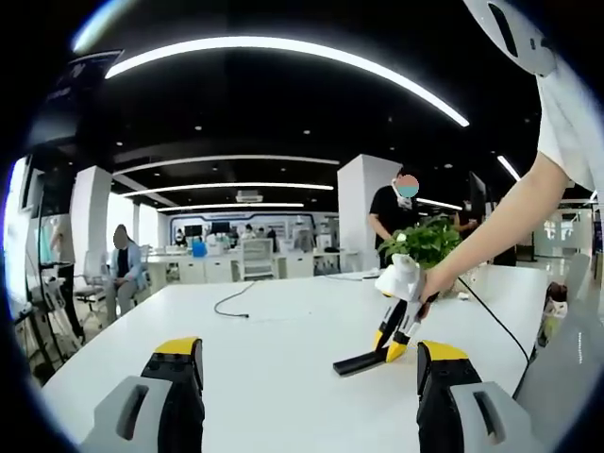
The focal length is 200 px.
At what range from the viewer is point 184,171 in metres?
3.296

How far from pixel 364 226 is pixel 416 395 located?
123.48 inches

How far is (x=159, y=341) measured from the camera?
352 millimetres

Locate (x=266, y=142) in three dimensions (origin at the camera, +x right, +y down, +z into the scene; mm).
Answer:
(-717, -1596, 2772)

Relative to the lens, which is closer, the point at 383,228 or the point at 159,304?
the point at 159,304

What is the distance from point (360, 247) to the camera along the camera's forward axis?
10.909 feet

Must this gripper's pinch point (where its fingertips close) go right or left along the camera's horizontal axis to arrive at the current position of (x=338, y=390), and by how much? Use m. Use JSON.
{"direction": "right", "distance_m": 0.045}

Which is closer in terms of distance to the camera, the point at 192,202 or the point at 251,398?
the point at 251,398

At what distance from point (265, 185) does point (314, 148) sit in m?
1.858

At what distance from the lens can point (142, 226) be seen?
3557 millimetres

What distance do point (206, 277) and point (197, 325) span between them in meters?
2.150

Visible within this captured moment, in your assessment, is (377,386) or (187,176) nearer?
(377,386)

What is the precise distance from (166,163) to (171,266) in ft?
6.076

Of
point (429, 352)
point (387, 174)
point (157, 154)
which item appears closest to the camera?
point (429, 352)

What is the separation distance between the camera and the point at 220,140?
2486mm

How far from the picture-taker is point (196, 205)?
15.297 ft

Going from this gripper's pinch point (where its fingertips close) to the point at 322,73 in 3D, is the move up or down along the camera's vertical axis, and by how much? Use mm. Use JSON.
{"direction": "up", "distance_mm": 1849}

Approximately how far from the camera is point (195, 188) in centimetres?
420.7

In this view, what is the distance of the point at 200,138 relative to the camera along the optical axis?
2304mm

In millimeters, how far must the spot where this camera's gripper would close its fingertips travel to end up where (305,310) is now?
552

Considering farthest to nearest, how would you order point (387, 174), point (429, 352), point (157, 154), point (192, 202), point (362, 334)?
point (192, 202) → point (387, 174) → point (157, 154) → point (362, 334) → point (429, 352)

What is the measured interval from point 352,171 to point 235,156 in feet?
7.022

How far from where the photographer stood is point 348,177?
364.1 cm

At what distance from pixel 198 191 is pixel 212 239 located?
6.970 feet

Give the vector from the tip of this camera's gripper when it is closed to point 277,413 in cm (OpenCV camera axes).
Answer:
(-4.7, 19.2, 8.1)

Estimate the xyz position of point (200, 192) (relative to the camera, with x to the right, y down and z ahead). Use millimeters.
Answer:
(-2847, -1326, 4383)

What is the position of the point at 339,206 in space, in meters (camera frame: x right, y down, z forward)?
(0.546, -0.774, 4.001)
